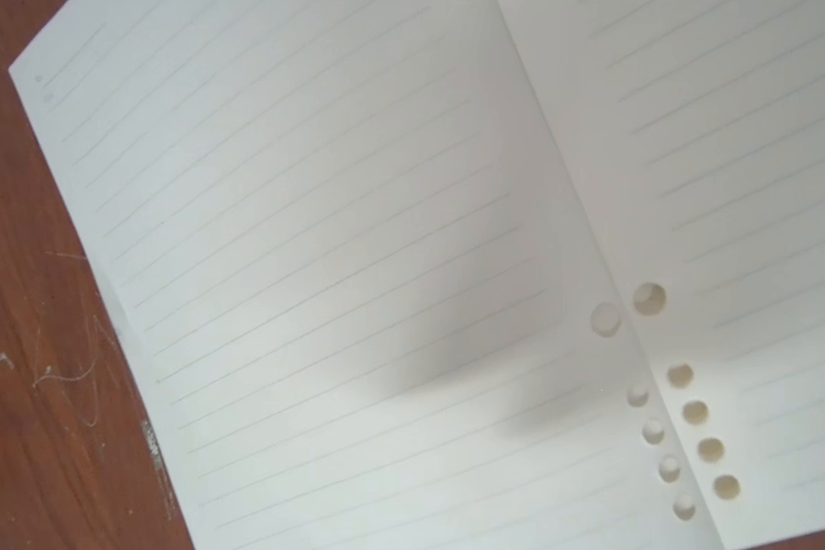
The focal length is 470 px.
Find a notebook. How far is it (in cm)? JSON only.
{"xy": [603, 230], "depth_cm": 12.4}
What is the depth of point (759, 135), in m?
0.12
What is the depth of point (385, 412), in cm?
14.3
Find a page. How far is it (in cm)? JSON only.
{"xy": [284, 112], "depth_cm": 13.9}
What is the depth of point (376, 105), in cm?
13.3
